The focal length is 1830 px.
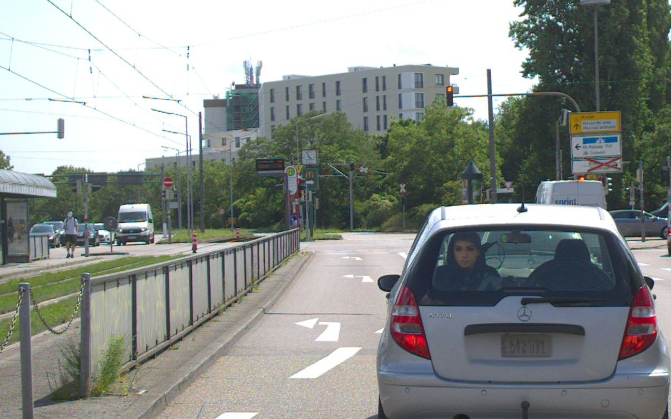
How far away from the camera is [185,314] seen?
19282 millimetres

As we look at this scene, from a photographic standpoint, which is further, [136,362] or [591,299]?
[136,362]

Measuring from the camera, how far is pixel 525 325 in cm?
1030

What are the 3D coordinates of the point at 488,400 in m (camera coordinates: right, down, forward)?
(0.86, 1.06, 10.22)

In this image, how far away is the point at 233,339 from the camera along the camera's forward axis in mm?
20715

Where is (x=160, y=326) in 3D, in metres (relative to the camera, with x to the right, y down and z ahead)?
(-1.66, 1.10, 17.42)

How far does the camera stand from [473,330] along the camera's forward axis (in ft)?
33.8

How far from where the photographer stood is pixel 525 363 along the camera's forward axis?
34.1 feet

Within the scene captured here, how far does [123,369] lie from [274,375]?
9.98 feet

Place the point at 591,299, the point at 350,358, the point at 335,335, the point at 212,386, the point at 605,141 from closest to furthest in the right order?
the point at 591,299
the point at 212,386
the point at 350,358
the point at 335,335
the point at 605,141

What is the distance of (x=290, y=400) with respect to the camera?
15.0 m

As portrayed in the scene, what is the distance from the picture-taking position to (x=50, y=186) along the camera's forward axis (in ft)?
190

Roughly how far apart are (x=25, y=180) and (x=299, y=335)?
32466 mm

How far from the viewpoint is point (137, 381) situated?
49.6 feet

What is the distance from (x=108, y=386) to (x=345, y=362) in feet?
16.2

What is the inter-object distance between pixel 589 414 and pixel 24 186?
44.6 meters

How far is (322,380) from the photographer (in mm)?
16791

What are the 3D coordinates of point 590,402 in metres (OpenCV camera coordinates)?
(1.43, 1.07, 10.22)

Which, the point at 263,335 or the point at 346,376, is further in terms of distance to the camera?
the point at 263,335

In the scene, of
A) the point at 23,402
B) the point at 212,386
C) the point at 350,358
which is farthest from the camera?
the point at 350,358

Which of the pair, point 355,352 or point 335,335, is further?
point 335,335

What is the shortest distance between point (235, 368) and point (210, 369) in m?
0.98

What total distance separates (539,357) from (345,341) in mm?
11364
